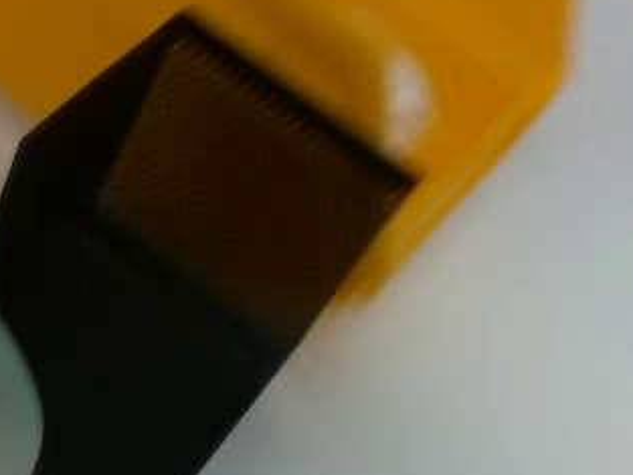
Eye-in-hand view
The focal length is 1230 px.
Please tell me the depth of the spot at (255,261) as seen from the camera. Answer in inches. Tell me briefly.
The distance from the camera to the spot at (255,261) is 11.8 in.
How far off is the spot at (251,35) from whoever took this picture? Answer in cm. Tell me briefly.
From the viewpoint of this photo, the spot at (251,35) is 33.8 cm away.
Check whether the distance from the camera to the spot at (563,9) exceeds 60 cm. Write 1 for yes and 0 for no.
0
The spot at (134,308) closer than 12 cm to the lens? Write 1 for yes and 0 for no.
0
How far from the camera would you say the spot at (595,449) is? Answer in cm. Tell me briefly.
Along the camera's viewing axis, the spot at (595,449) is 43.4 cm out.
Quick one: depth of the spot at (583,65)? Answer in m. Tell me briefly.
The distance from the camera to the spot at (583,65) is 0.596 m.
